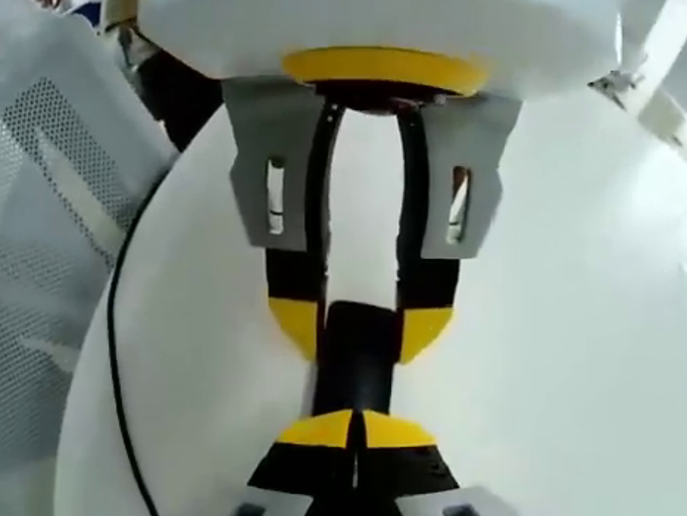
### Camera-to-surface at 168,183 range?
8.2 inches

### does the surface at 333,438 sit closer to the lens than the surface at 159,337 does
yes

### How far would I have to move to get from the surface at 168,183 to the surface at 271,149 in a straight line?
6.4 inches

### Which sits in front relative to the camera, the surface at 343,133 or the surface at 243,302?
the surface at 243,302

